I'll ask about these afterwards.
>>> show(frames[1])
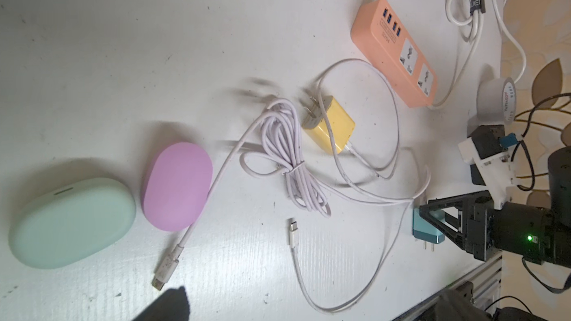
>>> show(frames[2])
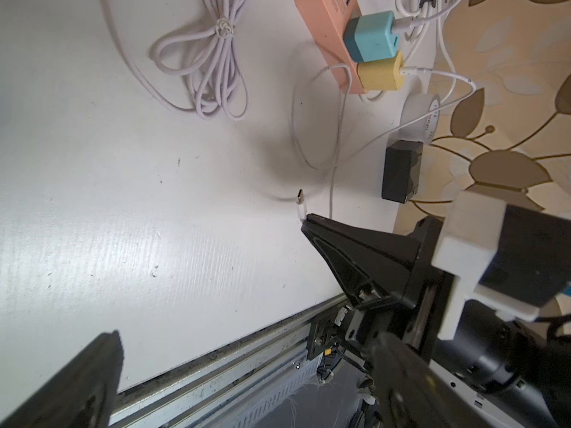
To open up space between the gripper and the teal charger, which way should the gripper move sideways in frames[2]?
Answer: left
